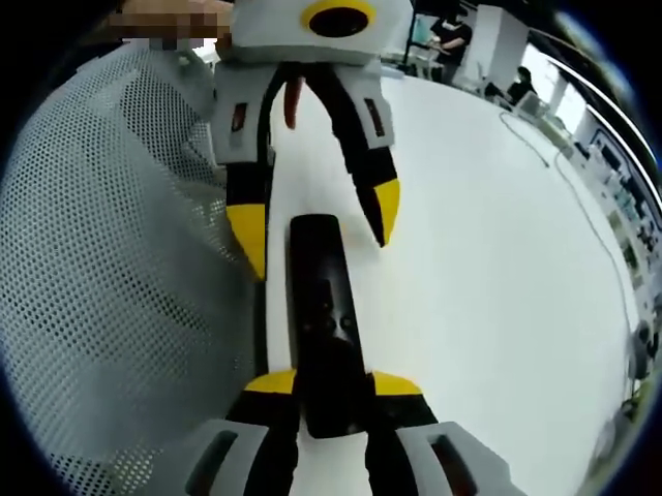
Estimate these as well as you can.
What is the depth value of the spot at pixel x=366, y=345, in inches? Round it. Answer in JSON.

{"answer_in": 5}

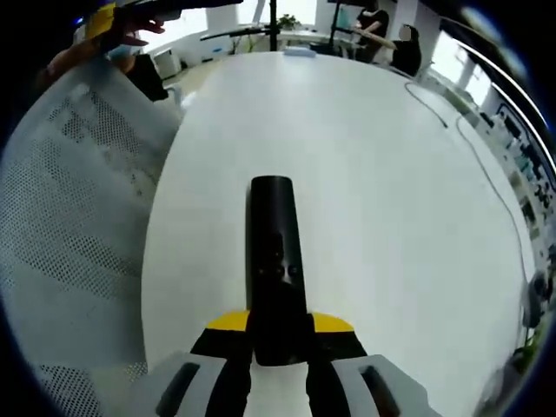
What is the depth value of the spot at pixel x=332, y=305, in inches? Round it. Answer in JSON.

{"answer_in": 5}

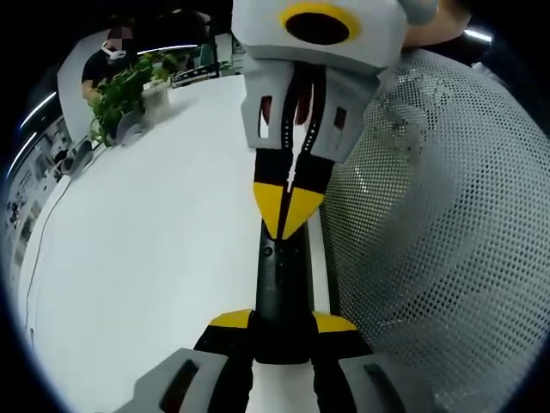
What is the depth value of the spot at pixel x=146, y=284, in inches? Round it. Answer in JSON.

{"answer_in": 5}

